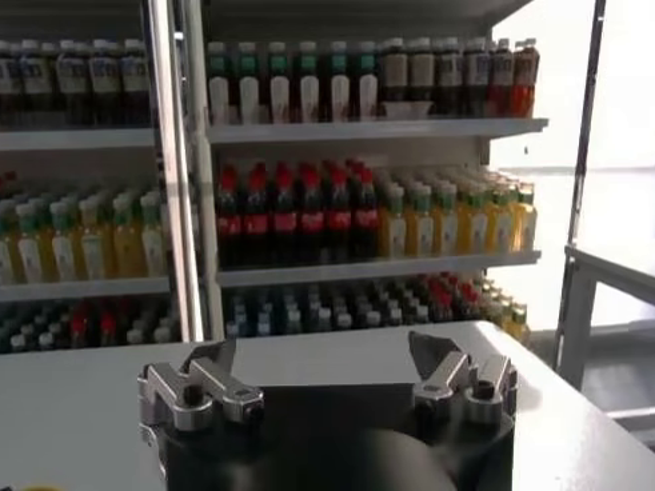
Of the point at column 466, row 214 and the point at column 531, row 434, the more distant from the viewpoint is the point at column 466, row 214.
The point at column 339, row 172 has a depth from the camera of 1.183 m.
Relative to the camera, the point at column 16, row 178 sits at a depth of 1.247 m.
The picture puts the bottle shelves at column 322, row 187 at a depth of 1.156 m.
